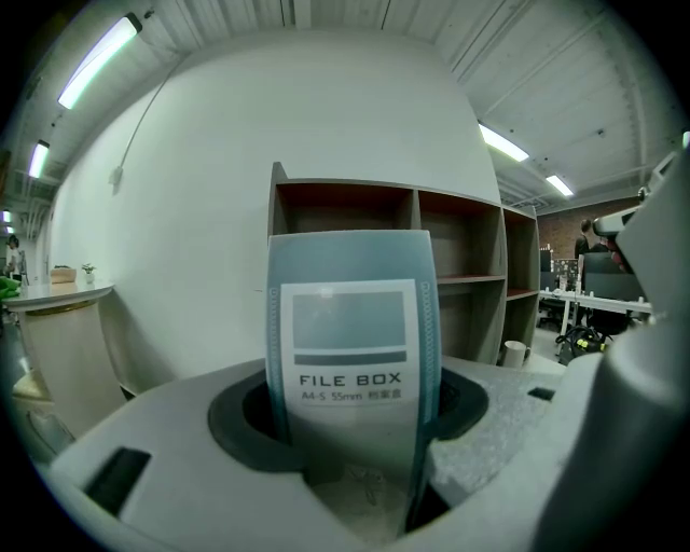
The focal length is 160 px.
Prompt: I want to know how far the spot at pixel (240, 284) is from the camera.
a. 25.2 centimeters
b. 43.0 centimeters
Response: b

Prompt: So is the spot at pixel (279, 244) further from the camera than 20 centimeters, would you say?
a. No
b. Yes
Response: a

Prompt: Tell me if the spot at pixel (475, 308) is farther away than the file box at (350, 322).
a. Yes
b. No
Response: a

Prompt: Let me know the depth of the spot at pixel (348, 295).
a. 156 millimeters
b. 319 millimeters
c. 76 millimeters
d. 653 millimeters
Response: c

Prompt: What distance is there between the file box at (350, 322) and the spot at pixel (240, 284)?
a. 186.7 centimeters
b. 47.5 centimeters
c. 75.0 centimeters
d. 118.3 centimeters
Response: b

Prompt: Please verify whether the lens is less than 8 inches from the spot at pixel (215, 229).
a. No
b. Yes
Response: a

